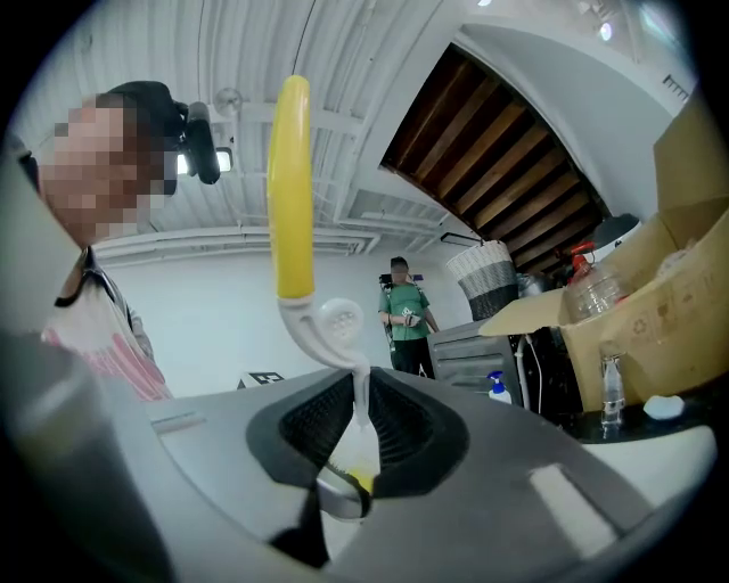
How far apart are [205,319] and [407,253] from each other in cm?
312.0

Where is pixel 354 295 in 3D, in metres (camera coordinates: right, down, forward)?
(-0.140, 0.168, 2.359)

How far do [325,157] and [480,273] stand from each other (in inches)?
63.21

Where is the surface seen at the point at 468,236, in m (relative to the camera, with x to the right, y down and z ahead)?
(1.982, -0.900, 2.945)

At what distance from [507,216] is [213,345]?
3.526 metres

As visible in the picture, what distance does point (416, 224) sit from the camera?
2.409 meters

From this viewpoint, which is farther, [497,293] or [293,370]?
[293,370]

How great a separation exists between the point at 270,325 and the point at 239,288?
59.2 cm

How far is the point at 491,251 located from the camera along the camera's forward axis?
0.865 metres

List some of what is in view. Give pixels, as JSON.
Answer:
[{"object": "handle", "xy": [293, 193]}]

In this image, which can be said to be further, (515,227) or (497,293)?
(515,227)

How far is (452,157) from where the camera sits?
1.290 meters

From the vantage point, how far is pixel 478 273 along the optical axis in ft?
2.917

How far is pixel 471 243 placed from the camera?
3005mm

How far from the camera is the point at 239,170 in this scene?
116.7cm

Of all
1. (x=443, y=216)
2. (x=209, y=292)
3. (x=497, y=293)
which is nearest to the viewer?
(x=497, y=293)

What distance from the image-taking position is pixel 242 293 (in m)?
1.805

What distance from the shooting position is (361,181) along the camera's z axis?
5.189 feet
